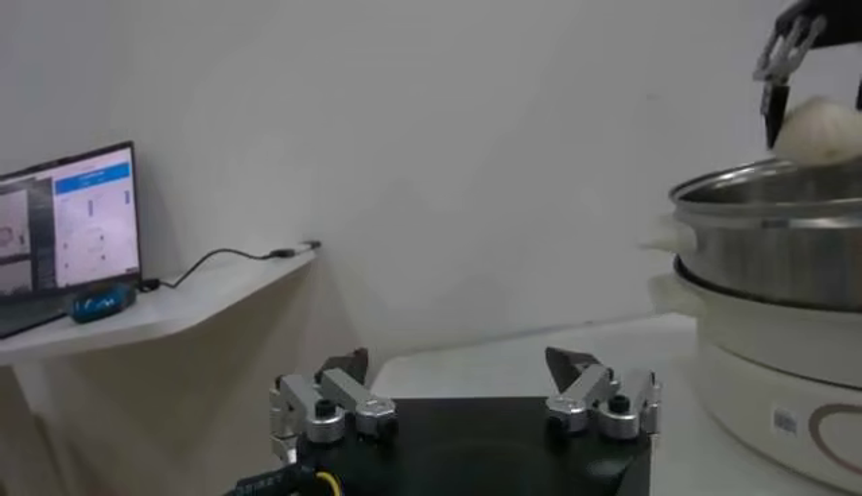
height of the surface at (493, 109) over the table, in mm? 353
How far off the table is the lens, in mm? 290
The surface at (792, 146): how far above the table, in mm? 237
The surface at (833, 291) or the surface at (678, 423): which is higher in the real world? surface at (833, 291)
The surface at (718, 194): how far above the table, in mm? 200
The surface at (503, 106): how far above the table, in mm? 355
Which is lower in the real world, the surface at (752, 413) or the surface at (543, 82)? surface at (752, 413)
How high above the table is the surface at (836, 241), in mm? 195
